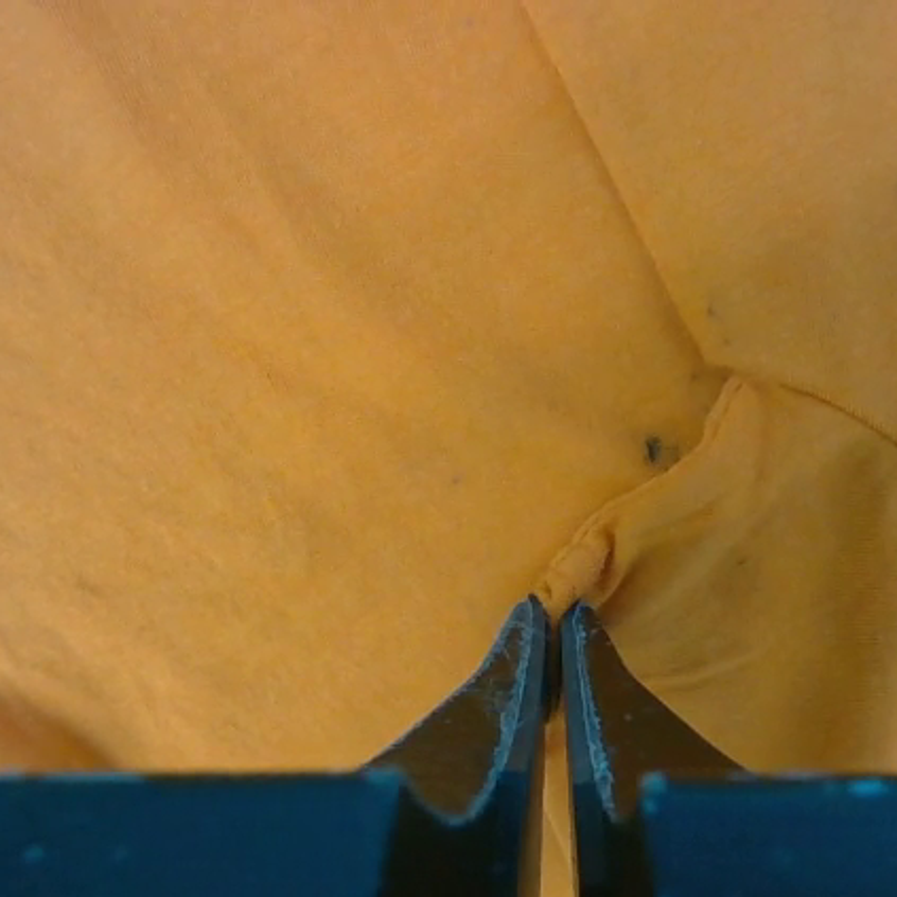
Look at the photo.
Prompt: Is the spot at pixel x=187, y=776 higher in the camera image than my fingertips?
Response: no

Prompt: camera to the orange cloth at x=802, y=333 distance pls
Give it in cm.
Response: 13.9 centimeters

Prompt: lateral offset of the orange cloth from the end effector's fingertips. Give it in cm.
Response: 4.2 centimeters right

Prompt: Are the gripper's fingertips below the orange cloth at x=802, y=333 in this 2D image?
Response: yes

